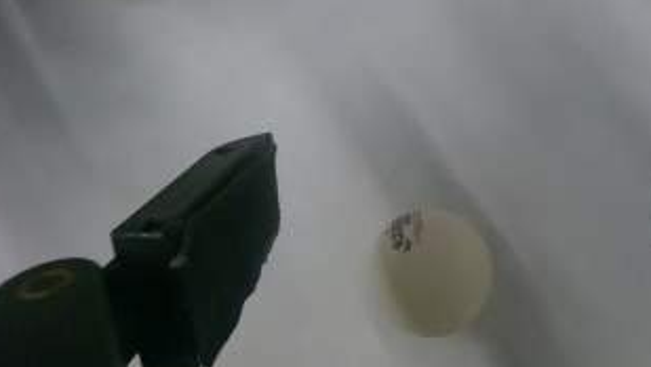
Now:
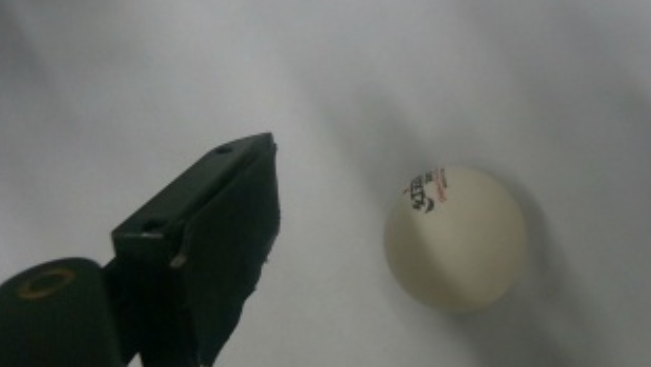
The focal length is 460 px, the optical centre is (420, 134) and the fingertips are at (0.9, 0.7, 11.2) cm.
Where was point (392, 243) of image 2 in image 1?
[375, 275]
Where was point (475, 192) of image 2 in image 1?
[446, 233]
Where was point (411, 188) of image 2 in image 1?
[392, 229]
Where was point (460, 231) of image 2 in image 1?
[433, 268]
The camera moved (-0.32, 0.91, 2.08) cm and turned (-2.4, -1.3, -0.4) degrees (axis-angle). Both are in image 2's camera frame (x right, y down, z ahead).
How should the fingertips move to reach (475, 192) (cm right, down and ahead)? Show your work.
Match in image 1: (446, 233)
Lens distortion: small
Corrected for the turn = (446, 233) rotated by (2.4, 1.3, 0.4) degrees = (456, 213)
Parallax in y = 213 - 192 = 21 px
Pixels from centre = 213 - 134 = 79 px
Depth = (focal length * move down - pixels from centre * move ahead) / parallax = (460 * 0.91 - 79 * 2.08) / 21 = (418.6 - 164.32) / 21 = 254.28 / 21 = 12.1 cm
Right of the camera = (x - centre x) * depth / focal length = (475 - 420) * 12.1 / 460 = 1.4 cm
Down from the camera = (y - centre y) * depth / focal length = (192 - 134) * 12.1 / 460 = 1.5 cm
Offset = (right, down, depth) - fingertips = (1.4, 1.5, 12.1) - (0.9, 0.7, 11.2) = (0.5, 0.8, 0.9) cm
If I closed now, would that point be between the fingertips? maybe
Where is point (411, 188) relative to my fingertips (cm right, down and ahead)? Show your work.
Match in image 1: (392, 229)
Lens distortion: small
Corrected for the turn = (392, 229) rotated by (2.4, 1.3, 0.4) degrees = (402, 209)
Parallax in y = 209 - 188 = 21 px
Pixels from centre = 209 - 134 = 75 px
Depth = (focal length * move down - pixels from centre * move ahead) / parallax = (460 * 0.91 - 75 * 2.08) / 21 = (418.6 - 156) / 21 = 262.6 / 21 = 12.5 cm
Right of the camera = (x - centre x) * depth / focal length = (411 - 420) * 12.5 / 460 = -0.2 cm
Down from the camera = (y - centre y) * depth / focal length = (188 - 134) * 12.5 / 460 = 1.5 cm
Offset = (right, down, depth) - fingertips = (-0.2, 1.5, 12.5) - (0.9, 0.7, 11.2) = (-1.1, 0.8, 1.3) cm
If I closed now, would that point be between the fingertips? maybe
